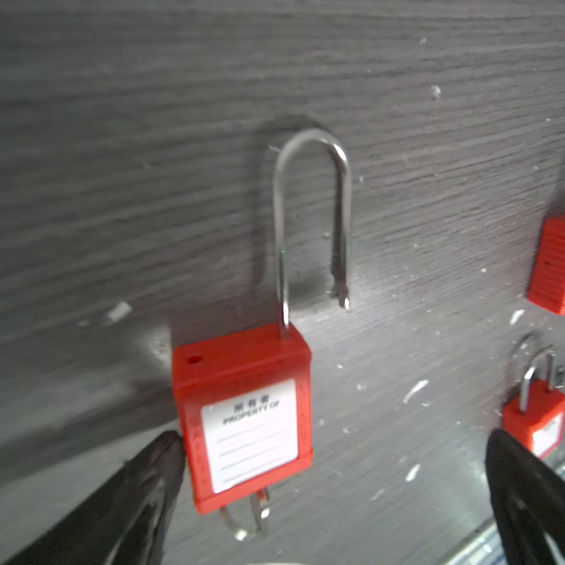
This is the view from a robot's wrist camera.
Q1. Should the end effector go left or right so it's aligned with the small silver key at pixel (251, 519)?
A1. Looks like left.

Q2. In the direction the gripper is pointing, how far off is the small silver key at pixel (251, 519)?
A2. Something like 0.016 meters.

Q3. How much up-down offset separates the small silver key at pixel (251, 519) from the TCP's approach line in the tool frame?
A3. Should be 0.064 meters down.

